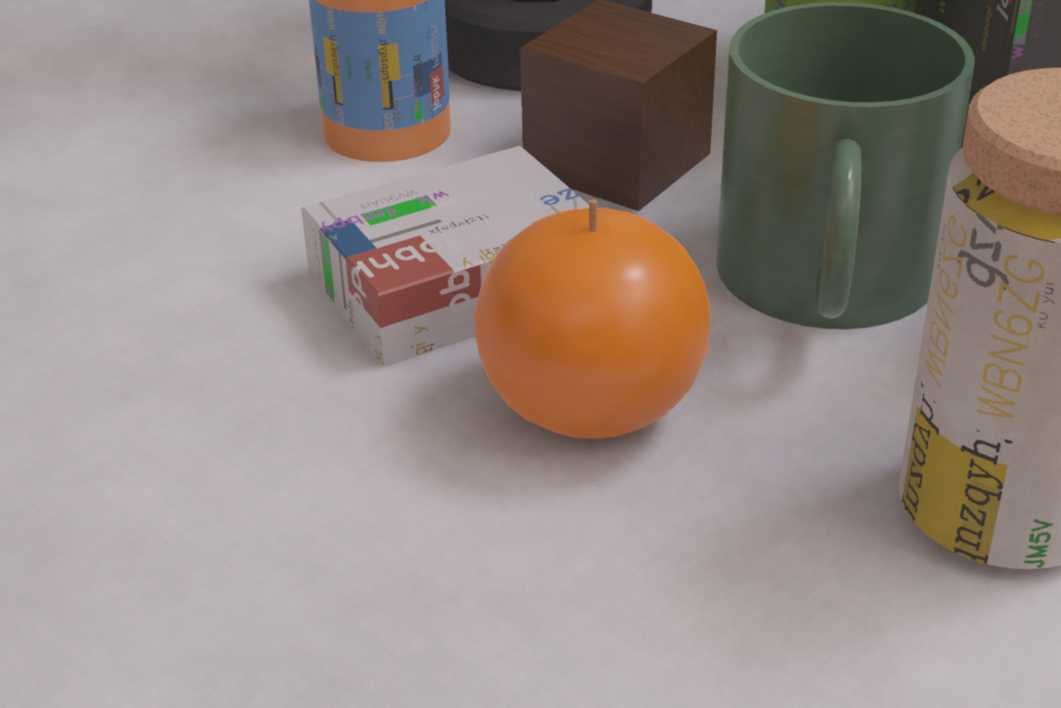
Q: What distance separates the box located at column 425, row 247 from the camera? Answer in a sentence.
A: Measured from the camera, the box located at column 425, row 247 is 54 cm away.
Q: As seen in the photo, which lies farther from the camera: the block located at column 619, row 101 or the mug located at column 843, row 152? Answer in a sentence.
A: Between the block located at column 619, row 101 and the mug located at column 843, row 152, the more distant from the lens is the block.
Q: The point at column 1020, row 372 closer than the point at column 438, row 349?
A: yes
